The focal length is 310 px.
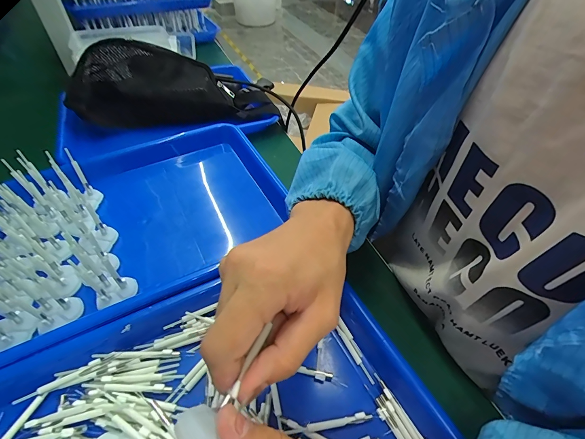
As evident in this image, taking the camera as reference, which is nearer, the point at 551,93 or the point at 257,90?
the point at 551,93

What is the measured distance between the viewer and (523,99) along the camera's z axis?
16.0 centimetres

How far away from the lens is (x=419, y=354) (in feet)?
0.99

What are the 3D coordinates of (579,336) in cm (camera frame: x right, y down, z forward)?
(14.6, 5.9, 15.6)

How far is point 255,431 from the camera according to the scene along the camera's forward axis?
0.14m

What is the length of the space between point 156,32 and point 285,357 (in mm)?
789

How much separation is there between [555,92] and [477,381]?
23.2cm

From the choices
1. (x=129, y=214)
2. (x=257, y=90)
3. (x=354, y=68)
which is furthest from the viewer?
(x=257, y=90)

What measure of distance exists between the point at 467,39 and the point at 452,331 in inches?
8.48

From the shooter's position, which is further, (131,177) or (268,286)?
(131,177)

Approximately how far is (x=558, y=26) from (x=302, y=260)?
167 mm

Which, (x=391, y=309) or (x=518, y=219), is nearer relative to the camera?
(x=518, y=219)

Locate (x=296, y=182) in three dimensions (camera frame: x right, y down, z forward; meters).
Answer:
(0.004, -0.038, 0.314)

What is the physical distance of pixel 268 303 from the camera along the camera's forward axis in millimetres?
161

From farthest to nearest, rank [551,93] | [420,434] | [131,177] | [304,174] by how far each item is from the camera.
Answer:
[131,177] > [304,174] > [420,434] > [551,93]

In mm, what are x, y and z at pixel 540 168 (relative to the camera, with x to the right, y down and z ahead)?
(130, -27, 161)

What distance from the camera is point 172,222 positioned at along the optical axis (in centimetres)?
37.4

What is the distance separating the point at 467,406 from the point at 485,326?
0.09 metres

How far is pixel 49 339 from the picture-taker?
0.26 meters

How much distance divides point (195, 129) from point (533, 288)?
0.44 meters

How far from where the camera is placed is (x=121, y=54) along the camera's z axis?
0.57 m

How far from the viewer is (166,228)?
370 mm

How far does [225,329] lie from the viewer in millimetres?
158
